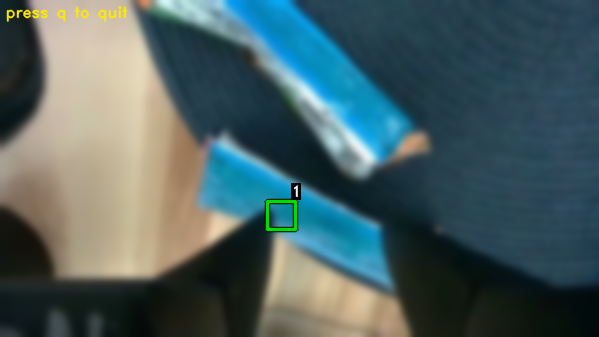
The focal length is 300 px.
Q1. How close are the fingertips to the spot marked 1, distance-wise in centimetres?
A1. 3.7

